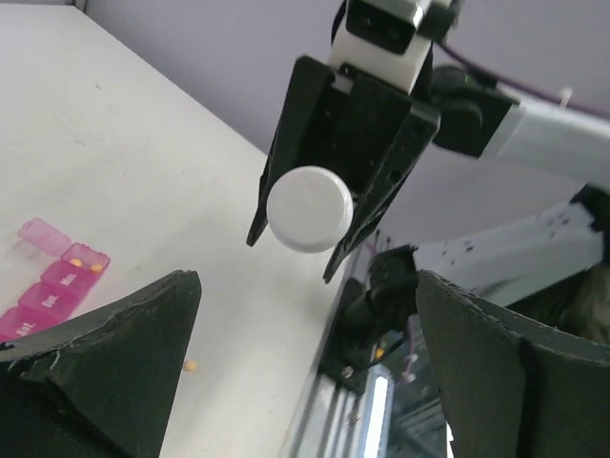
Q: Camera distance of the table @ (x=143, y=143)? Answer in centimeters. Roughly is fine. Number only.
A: 56
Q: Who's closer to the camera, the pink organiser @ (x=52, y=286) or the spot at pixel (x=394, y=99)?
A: spot at pixel (x=394, y=99)
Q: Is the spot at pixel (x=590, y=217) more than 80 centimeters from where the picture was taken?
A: nope
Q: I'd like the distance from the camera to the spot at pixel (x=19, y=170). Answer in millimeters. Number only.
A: 414
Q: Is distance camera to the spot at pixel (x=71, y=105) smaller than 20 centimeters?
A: nope
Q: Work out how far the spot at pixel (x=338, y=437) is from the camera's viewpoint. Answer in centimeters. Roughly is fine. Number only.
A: 43
